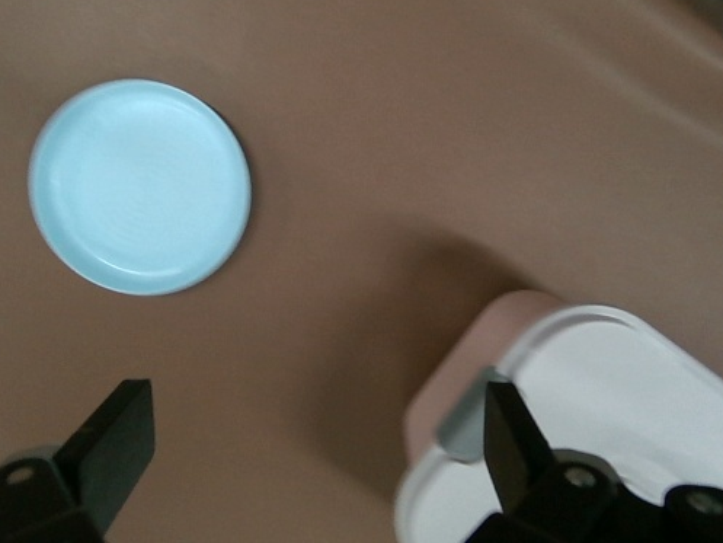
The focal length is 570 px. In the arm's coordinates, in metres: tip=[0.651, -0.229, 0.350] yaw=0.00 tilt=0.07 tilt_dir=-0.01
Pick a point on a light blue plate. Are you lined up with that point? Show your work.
Light blue plate: at (140, 194)
Going straight down, the gripper lands at: (315, 234)
Gap right in the picture ~ -0.153 m
Gap up in the picture ~ 0.040 m
Picture right, in the arm's axes = (cos(yaw), sin(yaw)) = (cos(0.00), sin(0.00)) = (1.000, 0.000)
Picture up, in the arm's axes = (-sin(yaw), cos(yaw)) = (0.000, 1.000)
Move = gap right * picture right + gap up * picture up = -0.153 * (1.000, 0.000) + 0.040 * (0.000, 1.000) = (-0.153, 0.040) m
Goal = tip + move = (0.651, -0.229) + (-0.153, 0.040) = (0.498, -0.189) m
Distance to move = sqrt((-0.153)**2 + 0.040**2) = 0.158 m
Lined up (within 0.02 m)? 0.158 >= 0.02, so no
